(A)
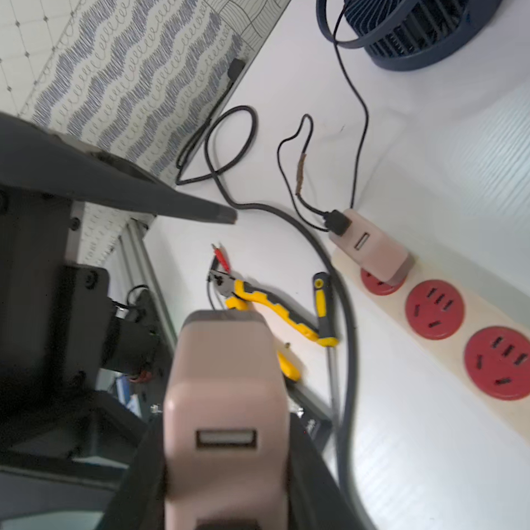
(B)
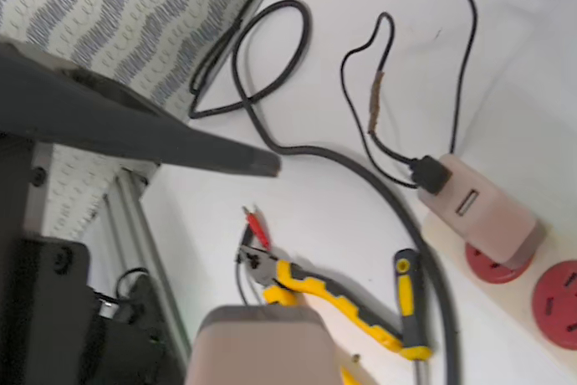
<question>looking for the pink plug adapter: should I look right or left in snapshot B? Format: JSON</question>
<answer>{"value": "right"}</answer>
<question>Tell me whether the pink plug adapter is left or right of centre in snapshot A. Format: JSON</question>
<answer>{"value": "right"}</answer>
